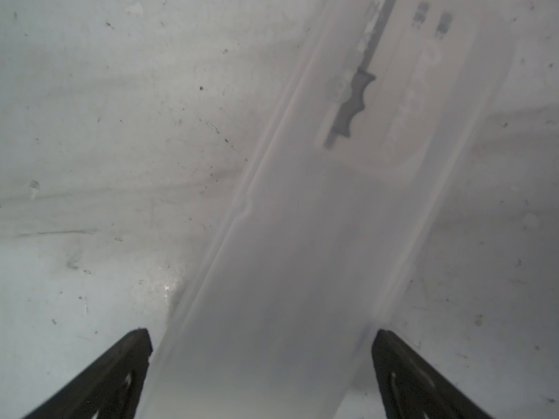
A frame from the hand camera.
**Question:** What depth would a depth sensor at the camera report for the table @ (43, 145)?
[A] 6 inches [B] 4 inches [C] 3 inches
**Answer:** B

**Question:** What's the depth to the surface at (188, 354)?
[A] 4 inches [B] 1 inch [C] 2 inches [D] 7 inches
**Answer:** A

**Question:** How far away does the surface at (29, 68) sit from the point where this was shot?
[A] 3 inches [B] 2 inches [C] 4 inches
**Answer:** C

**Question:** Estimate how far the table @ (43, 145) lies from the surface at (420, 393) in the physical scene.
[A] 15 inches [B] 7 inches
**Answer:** B

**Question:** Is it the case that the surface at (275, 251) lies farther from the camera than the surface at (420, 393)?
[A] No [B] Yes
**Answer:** B

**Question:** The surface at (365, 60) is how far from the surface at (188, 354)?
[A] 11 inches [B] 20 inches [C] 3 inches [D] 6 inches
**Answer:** D

